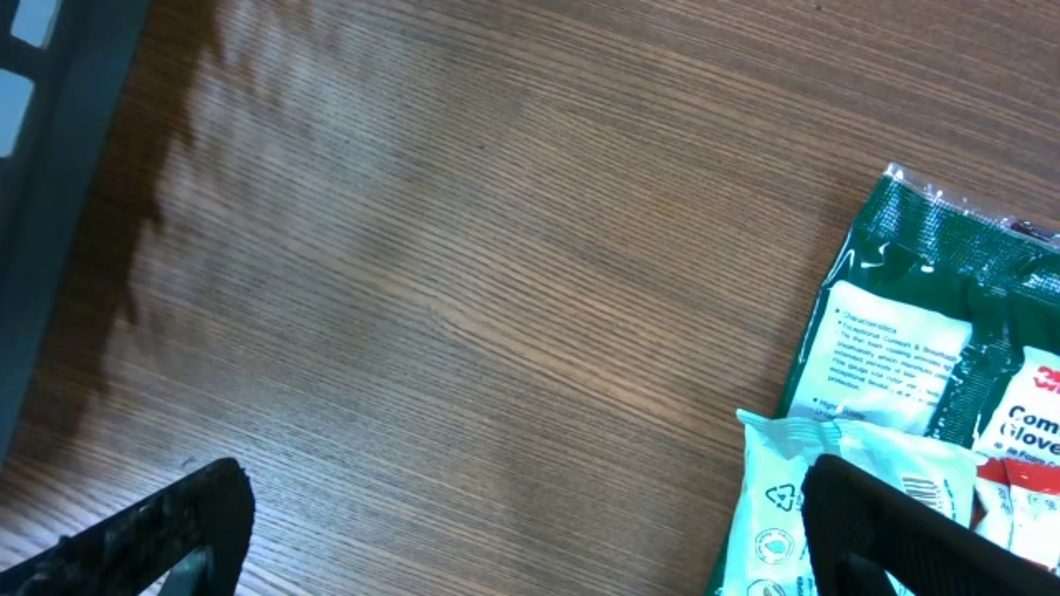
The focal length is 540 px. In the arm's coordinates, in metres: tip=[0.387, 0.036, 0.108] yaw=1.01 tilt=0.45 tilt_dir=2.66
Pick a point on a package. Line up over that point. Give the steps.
Package: at (925, 466)
Spot straight below the gripper: (540, 383)
Error right in the picture: about 0.135 m
Error up in the picture: about -0.023 m
Picture right, in the arm's axes = (cos(yaw), sin(yaw)) = (cos(1.01), sin(1.01)) = (0.532, 0.847)
Picture up, in the arm's axes = (-sin(yaw), cos(yaw)) = (-0.847, 0.532)
Move = error right * picture right + error up * picture up = 0.135 * (0.532, 0.847) + (-0.023) * (-0.847, 0.532) = (0.091, 0.102) m
Target = tip + move = (0.387, 0.036) + (0.091, 0.102) = (0.478, 0.138) m
Length of the move = sqrt(0.091^2 + 0.102^2) = 0.137 m
Lined up before moving (within 0.02 m)? 0.137 >= 0.02, so no
